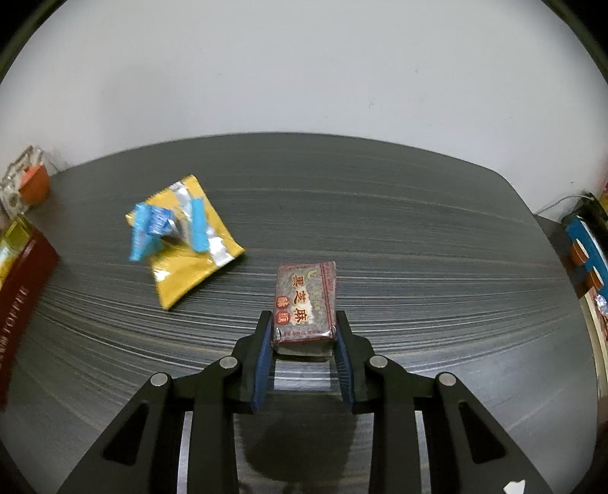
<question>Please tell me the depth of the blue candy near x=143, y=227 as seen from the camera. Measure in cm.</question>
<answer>It's about 12.7cm away.</answer>
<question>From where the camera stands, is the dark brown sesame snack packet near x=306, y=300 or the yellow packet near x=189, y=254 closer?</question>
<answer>The dark brown sesame snack packet is nearer the lens.</answer>
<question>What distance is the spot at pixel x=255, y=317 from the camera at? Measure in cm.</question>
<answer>Approximately 14.2cm.</answer>
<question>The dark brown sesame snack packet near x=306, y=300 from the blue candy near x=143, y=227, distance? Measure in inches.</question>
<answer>~4.5in</answer>
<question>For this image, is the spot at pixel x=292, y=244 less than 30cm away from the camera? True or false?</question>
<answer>True.</answer>
